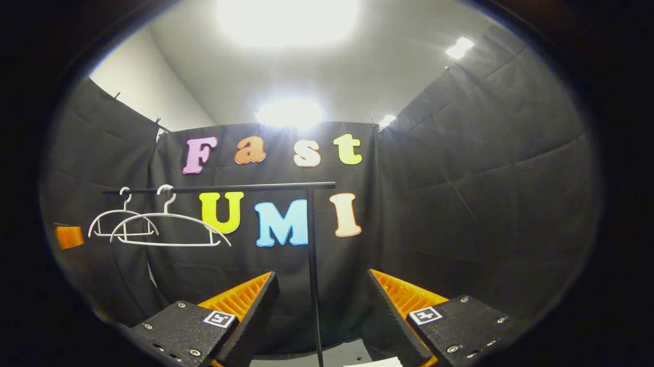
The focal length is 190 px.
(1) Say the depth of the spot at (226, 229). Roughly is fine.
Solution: about 40 inches
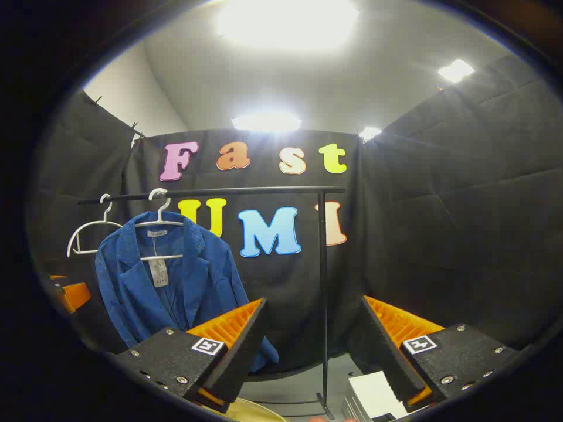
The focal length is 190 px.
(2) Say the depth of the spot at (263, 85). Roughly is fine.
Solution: about 76 inches
